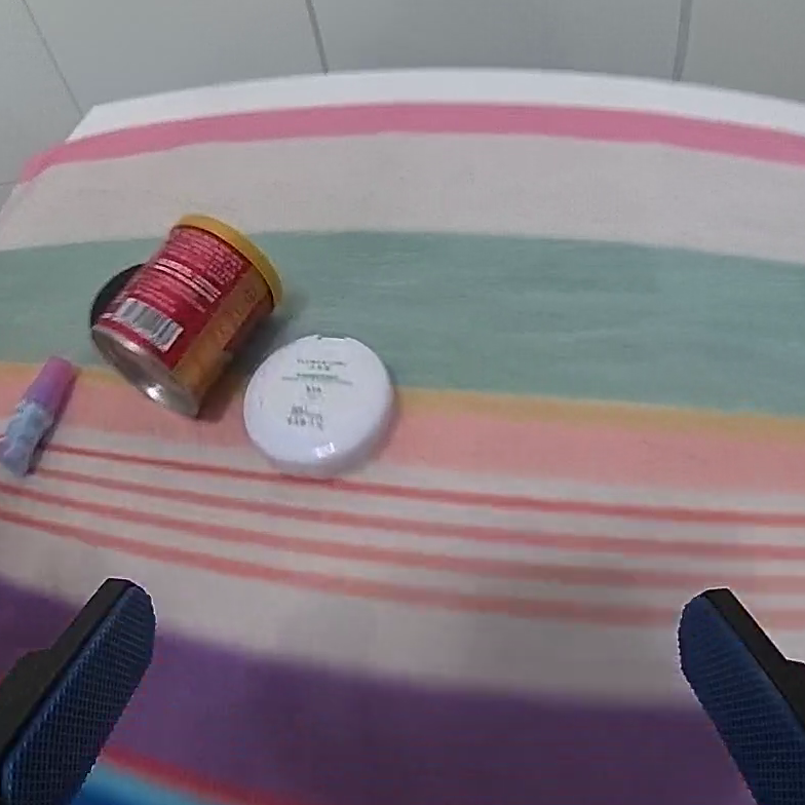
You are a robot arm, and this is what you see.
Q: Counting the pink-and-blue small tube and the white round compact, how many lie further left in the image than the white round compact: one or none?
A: one
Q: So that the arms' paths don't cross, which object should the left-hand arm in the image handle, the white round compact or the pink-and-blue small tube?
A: the pink-and-blue small tube
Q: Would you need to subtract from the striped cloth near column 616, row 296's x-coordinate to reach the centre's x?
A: yes
